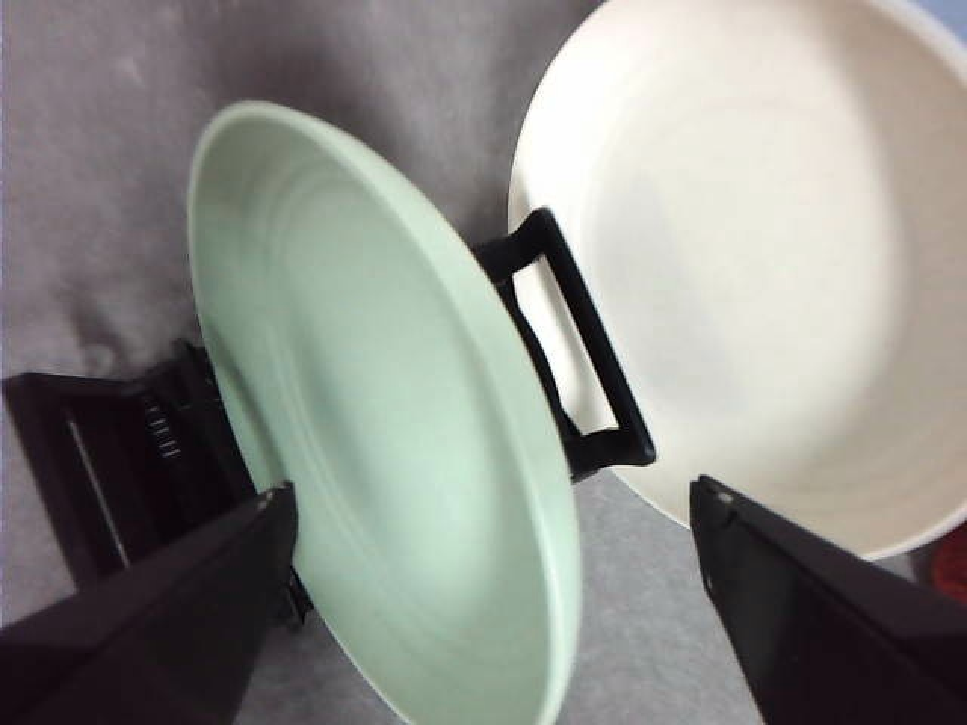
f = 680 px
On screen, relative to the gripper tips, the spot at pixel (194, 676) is lower.
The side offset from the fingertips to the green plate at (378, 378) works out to 0.04 metres to the left.
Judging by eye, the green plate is 0.21 metres from the camera.
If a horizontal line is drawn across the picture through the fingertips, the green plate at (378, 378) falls above it.
